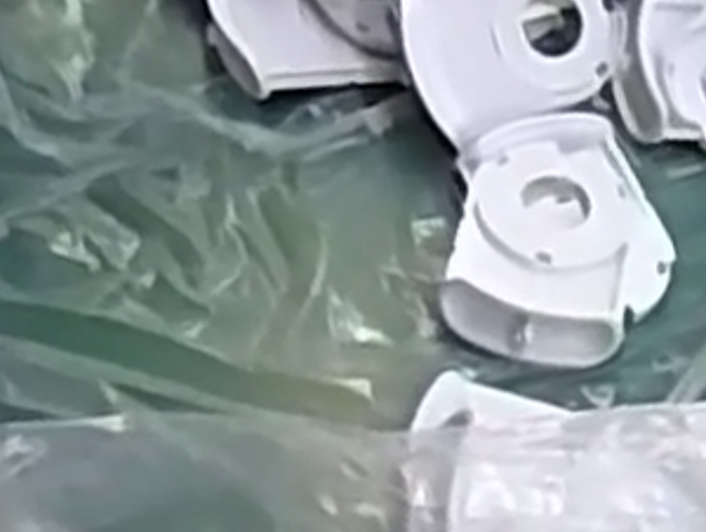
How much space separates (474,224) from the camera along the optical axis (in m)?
0.547

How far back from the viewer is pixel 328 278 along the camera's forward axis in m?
0.534

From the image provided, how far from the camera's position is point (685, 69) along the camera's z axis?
0.601 meters

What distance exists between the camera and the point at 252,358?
1.692ft

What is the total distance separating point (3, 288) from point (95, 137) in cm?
6.4

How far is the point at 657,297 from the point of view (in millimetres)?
544

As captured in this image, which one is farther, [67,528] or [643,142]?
[643,142]

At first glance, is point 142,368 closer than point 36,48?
Yes

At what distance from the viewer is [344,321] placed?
1.736 ft

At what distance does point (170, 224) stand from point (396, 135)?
3.47 inches

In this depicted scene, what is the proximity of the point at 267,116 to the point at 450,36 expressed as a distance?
7.0 centimetres

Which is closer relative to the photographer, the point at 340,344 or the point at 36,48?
the point at 340,344

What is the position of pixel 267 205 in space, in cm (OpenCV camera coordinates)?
(-2.9, -2.0, 57.1)

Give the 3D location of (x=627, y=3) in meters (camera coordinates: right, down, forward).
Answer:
(0.101, -0.097, 0.605)

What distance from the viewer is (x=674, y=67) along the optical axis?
60.0 centimetres

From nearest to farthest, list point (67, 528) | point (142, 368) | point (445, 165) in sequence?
point (67, 528)
point (142, 368)
point (445, 165)

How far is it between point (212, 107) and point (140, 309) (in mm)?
94

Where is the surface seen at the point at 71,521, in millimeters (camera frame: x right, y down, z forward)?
(-72, 66, 430)

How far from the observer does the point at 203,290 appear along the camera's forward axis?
528mm

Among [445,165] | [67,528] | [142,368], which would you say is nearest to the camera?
[67,528]

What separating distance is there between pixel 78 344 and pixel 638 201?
0.193m

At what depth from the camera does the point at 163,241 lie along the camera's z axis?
549 mm

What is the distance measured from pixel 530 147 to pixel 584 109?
1.36 inches
